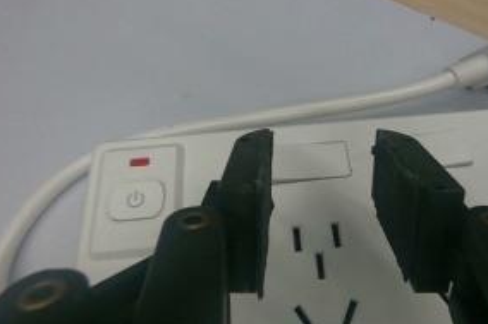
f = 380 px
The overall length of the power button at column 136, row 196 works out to 0.7 inches.
